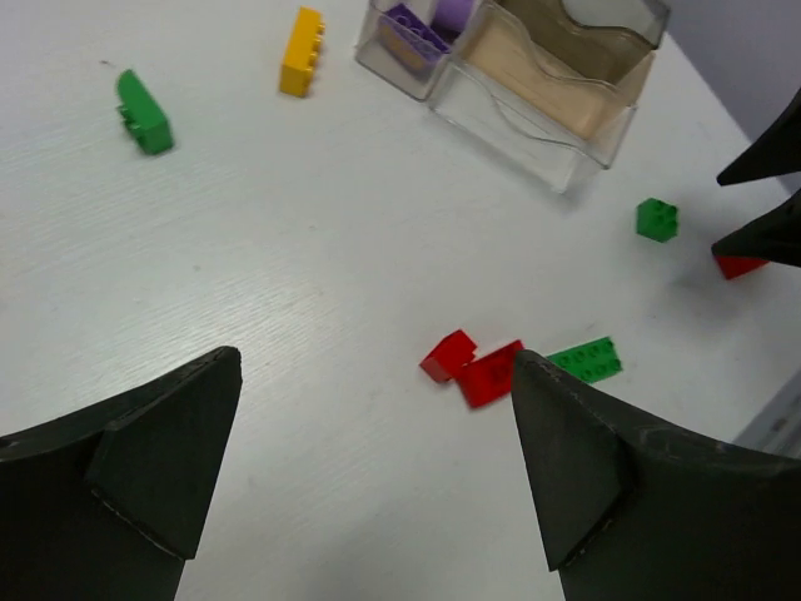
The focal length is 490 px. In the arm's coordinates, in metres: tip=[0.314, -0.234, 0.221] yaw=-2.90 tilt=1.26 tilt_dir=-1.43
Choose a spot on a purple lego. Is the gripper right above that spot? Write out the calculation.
Purple lego: at (413, 43)
Going straight down, the gripper lands at: (295, 431)
Gap right in the image ≈ 0.067 m
Gap up in the image ≈ 0.306 m
Image right, in the arm's axes = (cos(yaw), sin(yaw)) = (cos(-2.90), sin(-2.90)) = (-0.971, -0.239)
Image up, in the arm's axes = (-sin(yaw), cos(yaw)) = (0.239, -0.971)
Move = gap right · image right + gap up · image up = 0.067 · (-0.971, -0.239) + 0.306 · (0.239, -0.971) = (0.008, -0.313) m
Target = tip + move = (0.314, -0.234) + (0.008, -0.313) = (0.322, -0.547) m
Distance to move = √(0.008² + (-0.313)²) = 0.313 m
Lined up (within 0.02 m)? 0.313 ≥ 0.02, so no
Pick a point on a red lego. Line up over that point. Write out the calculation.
Red lego: at (443, 363)
Going straight down, the gripper lands at: (295, 431)
Gap right in the image ≈ 0.097 m
Gap up in the image ≈ 0.047 m
Image right, in the arm's axes = (cos(yaw), sin(yaw)) = (cos(-2.90), sin(-2.90)) = (-0.971, -0.239)
Image up, in the arm's axes = (-sin(yaw), cos(yaw)) = (0.239, -0.971)
Move = gap right · image right + gap up · image up = 0.097 · (-0.971, -0.239) + 0.047 · (0.239, -0.971) = (-0.083, -0.069) m
Target = tip + move = (0.314, -0.234) + (-0.083, -0.069) = (0.231, -0.303) m
Distance to move = √((-0.083)² + (-0.069)²) = 0.108 m
Lined up to begin with (within 0.02 m)? 0.108 ≥ 0.02, so no
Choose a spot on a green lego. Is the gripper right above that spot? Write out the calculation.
Green lego: at (145, 122)
Going straight down, the gripper lands at: (295, 431)
Gap right in the image ≈ -0.121 m
Gap up in the image ≈ 0.199 m
Image right, in the arm's axes = (cos(yaw), sin(yaw)) = (cos(-2.90), sin(-2.90)) = (-0.971, -0.239)
Image up, in the arm's axes = (-sin(yaw), cos(yaw)) = (0.239, -0.971)
Move = gap right · image right + gap up · image up = -0.121 · (-0.971, -0.239) + 0.199 · (0.239, -0.971) = (0.165, -0.164) m
Target = tip + move = (0.314, -0.234) + (0.165, -0.164) = (0.479, -0.398) m
Distance to move = √(0.165² + (-0.164)²) = 0.233 m
Lined up (within 0.02 m)? 0.233 ≥ 0.02, so no
